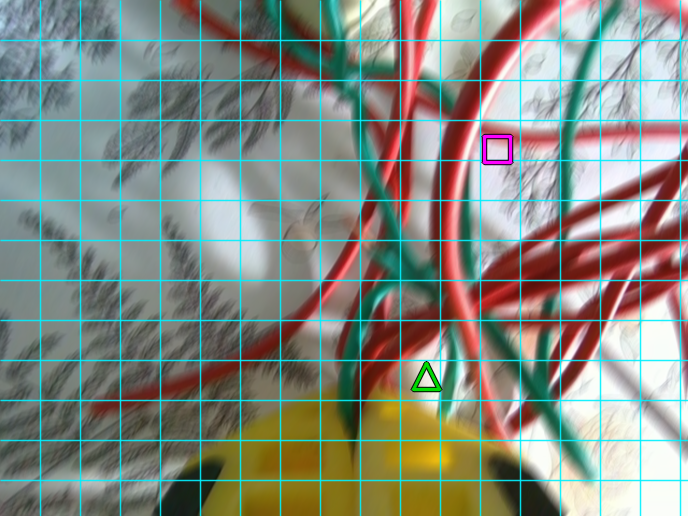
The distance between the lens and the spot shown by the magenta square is 0.11 m.
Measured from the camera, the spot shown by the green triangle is 0.10 m away.
